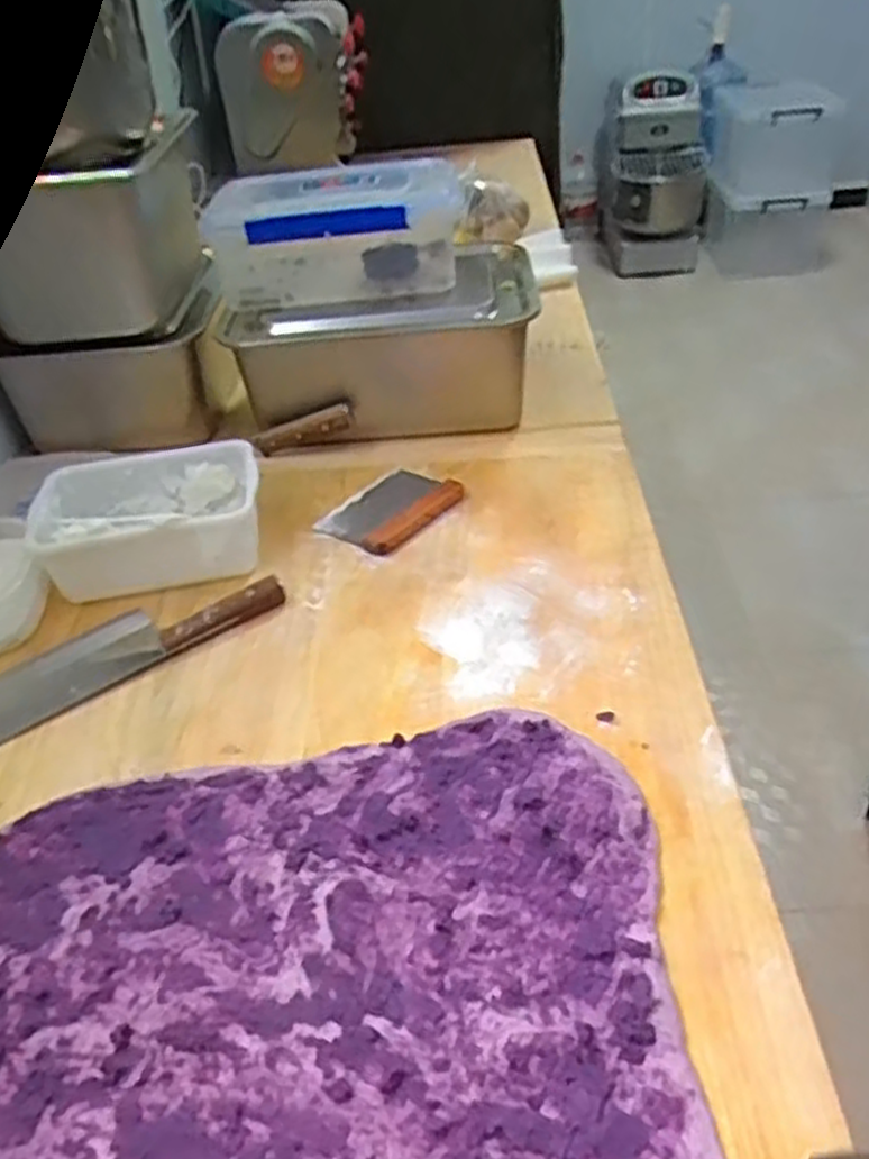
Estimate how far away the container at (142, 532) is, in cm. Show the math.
Edges: (25, 541), (257, 505)
Real size: about 24.8 cm
Apparent size = sqrt((257 - 25)^2 + (541 - 505)^2) = 235 px
Focal length: about 880 px
Depth = focal length * real size / apparent size = 880 * 24.8 / 235 = 92.9 cm
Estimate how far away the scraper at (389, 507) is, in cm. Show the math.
Edges: (315, 529), (464, 488)
Real size: about 17.2 cm
Apparent size = sqrt((464 - 315)^2 + (529 - 488)^2) = 155 px
Depth = focal length * real size / apparent size = 880 * 17.2 / 155 = 97.7 cm
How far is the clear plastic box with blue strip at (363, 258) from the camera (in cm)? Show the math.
Edges: (199, 229), (491, 192)
Real size: about 36.6 cm
Apparent size = sqrt((491 - 199)^2 + (229 - 192)^2) = 294 px
Depth = focal length * real size / apparent size = 880 * 36.6 / 294 = 109.6 cm
